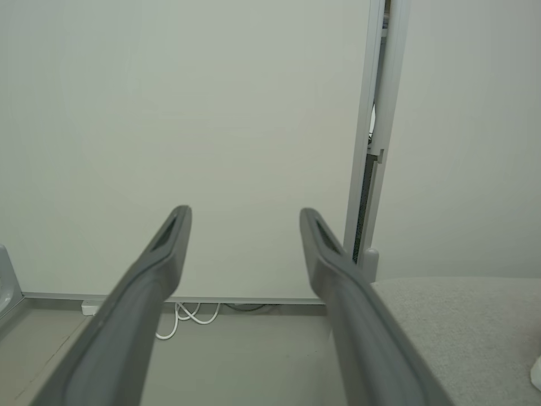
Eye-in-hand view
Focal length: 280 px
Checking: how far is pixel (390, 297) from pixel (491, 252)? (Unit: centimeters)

Approximately 52.9 centimeters.

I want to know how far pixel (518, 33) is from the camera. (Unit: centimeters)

The camera is 56.0 centimeters from pixel (518, 33).

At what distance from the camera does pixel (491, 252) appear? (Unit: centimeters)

Looks like 74.8 centimeters.

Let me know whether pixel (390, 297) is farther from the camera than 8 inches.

Yep.

